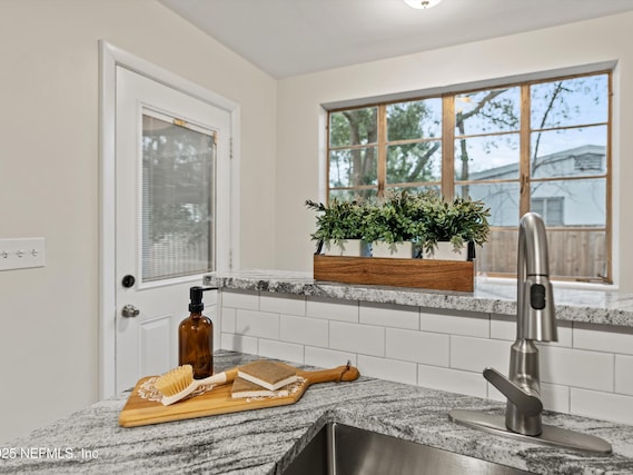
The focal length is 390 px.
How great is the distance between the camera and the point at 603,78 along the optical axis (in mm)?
2402

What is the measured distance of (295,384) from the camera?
0.87 meters

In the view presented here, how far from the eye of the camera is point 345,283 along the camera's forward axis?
3.35ft

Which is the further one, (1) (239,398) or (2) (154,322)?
(2) (154,322)

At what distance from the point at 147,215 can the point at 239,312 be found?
1.21 meters

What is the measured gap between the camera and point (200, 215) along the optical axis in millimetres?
2495

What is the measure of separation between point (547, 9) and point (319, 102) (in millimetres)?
1624

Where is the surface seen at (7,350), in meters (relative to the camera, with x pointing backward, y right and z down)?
(-1.52, -1.15, 0.42)

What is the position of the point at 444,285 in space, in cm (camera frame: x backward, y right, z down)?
(-90, 30, 11)

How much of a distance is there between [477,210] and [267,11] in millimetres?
1972

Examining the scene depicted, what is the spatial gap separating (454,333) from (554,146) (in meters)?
2.25

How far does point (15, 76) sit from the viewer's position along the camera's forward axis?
1.54m

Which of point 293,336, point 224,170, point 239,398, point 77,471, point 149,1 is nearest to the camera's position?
point 77,471

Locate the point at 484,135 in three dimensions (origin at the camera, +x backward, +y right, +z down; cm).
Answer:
(-274, 119, -72)

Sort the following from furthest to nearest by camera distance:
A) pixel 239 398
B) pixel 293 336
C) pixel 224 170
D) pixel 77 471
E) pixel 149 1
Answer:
pixel 224 170, pixel 149 1, pixel 293 336, pixel 239 398, pixel 77 471

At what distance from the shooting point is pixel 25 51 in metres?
1.57

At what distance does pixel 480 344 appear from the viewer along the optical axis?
2.77 feet

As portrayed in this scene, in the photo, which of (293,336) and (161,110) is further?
(161,110)

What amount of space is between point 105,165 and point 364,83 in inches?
76.8

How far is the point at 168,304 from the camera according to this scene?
223 cm

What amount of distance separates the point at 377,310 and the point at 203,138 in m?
1.95

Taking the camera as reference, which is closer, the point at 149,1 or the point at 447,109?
the point at 149,1

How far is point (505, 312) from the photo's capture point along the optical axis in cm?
79
